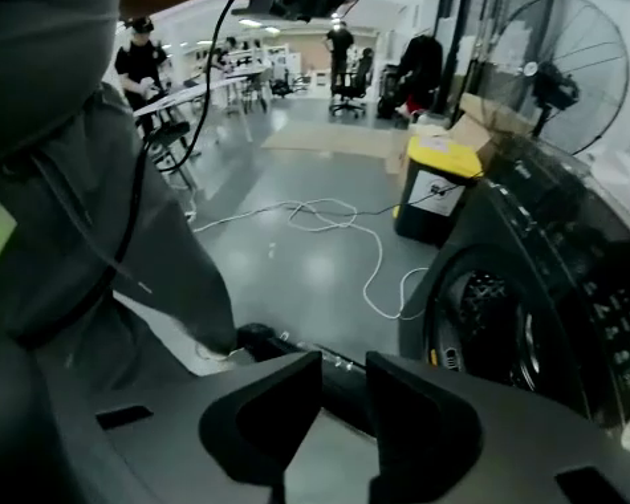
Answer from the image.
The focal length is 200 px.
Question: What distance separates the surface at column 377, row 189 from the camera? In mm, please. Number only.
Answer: 1597

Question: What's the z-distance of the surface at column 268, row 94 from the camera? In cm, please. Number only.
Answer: 397.5

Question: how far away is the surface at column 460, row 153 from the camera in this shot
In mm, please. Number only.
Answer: 824

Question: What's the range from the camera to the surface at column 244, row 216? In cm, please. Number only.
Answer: 143.1

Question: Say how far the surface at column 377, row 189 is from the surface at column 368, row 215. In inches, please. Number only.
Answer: 14.6

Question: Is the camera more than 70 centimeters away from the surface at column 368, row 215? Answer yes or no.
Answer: Yes

